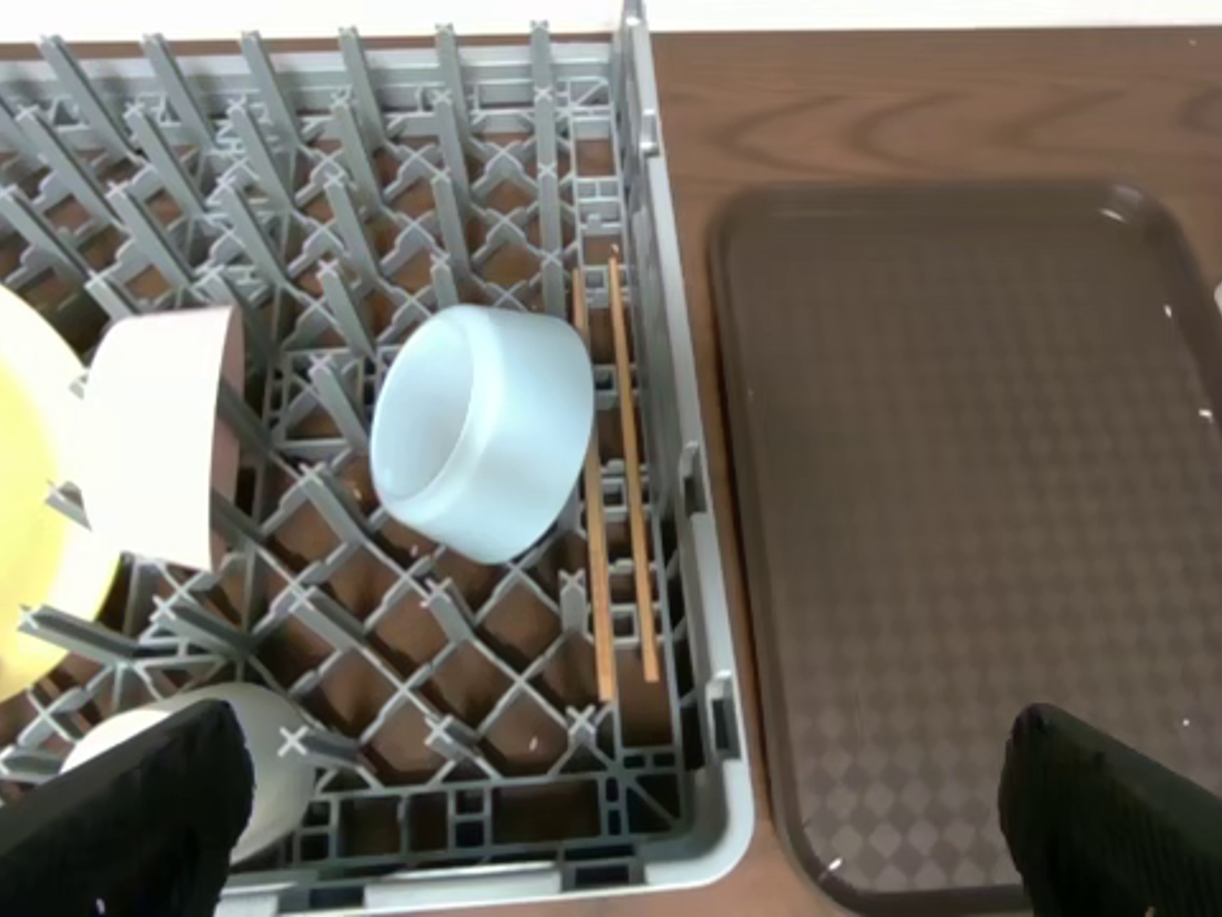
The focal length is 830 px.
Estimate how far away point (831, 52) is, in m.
0.584
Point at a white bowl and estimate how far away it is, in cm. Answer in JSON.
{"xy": [164, 434], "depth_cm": 31.4}
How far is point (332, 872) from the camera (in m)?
0.344
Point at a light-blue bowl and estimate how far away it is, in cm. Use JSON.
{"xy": [484, 431], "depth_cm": 32.4}
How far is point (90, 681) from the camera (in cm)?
38.3
